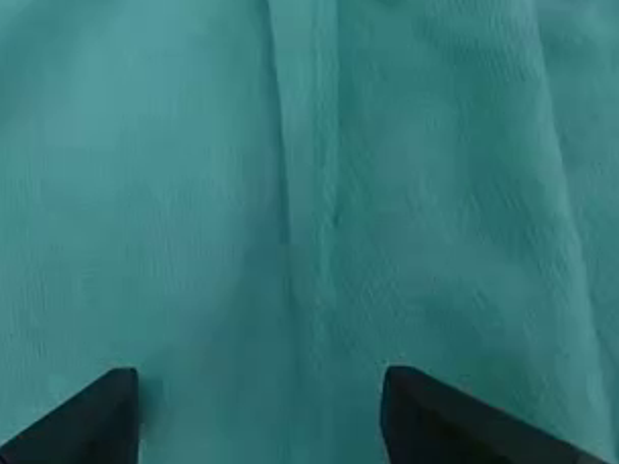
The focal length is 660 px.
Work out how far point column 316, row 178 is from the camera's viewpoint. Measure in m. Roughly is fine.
0.12

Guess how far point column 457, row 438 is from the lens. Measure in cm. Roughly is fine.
8

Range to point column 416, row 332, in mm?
121

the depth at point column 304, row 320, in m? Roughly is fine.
0.12

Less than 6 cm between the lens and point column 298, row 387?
No.

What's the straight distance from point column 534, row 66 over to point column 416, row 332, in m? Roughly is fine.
0.05

